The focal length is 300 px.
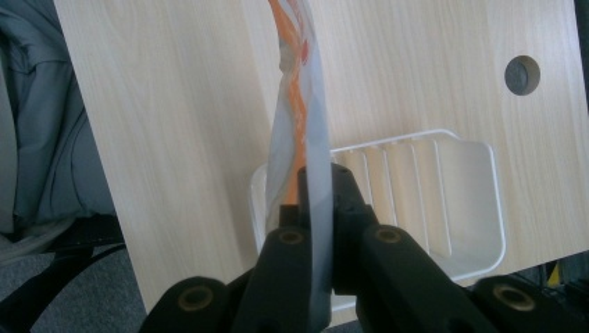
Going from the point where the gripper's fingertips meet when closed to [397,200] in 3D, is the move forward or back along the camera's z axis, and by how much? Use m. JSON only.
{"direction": "forward", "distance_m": 0.211}

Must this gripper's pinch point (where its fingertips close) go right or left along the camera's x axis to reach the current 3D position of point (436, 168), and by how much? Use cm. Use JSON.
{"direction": "right", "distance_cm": 13.9}

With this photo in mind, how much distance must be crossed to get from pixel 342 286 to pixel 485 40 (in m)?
0.42

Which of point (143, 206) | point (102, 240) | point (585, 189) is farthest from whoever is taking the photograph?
point (102, 240)

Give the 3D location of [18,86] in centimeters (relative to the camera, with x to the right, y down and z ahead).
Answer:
(-33.8, -9.8, 36.8)

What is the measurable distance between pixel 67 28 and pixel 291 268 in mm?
390

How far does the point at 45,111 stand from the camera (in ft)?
1.19

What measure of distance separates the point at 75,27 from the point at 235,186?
24.1 centimetres

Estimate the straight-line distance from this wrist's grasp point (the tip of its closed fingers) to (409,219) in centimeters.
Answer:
24.4

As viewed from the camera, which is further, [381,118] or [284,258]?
[381,118]

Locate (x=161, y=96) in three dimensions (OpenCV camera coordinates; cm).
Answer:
(-14.8, -7.8, 33.6)

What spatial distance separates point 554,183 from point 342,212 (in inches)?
18.54

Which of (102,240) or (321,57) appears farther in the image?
(102,240)

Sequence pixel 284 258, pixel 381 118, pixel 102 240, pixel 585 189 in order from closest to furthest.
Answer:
pixel 284 258 → pixel 381 118 → pixel 585 189 → pixel 102 240

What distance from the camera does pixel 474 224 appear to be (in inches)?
12.50

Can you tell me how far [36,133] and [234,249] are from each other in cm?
27.5

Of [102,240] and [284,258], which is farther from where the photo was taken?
[102,240]

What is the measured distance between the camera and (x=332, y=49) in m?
0.35

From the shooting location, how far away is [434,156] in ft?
1.03

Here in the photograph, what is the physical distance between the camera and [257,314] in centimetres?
5.0

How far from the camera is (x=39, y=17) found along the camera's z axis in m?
0.36

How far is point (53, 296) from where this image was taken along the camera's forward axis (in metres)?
0.45

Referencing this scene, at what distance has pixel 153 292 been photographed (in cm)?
34.9

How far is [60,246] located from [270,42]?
1.511 feet

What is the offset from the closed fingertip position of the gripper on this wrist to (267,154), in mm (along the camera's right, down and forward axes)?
(-40, -20, 241)

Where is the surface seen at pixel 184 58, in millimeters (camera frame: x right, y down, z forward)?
(-123, -120, 336)

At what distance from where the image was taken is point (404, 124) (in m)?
0.37
